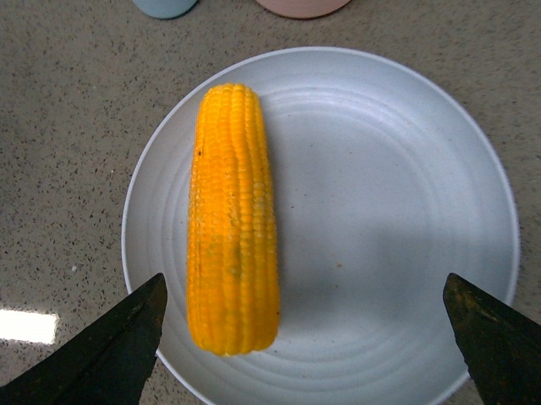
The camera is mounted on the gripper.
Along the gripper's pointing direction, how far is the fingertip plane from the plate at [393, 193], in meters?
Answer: Around 0.109 metres.
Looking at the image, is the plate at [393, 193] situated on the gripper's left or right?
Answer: Right.
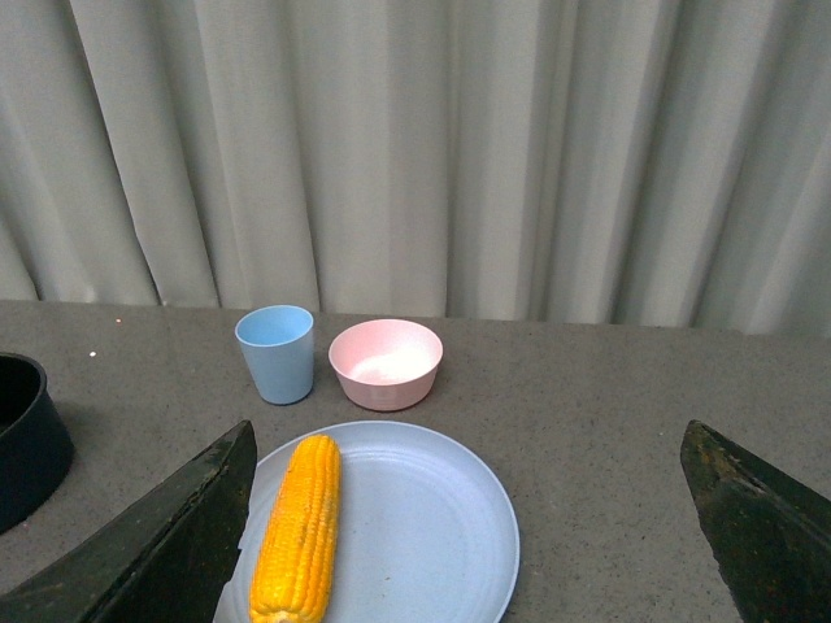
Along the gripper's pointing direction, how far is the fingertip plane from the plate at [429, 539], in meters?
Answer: Around 0.179 metres.
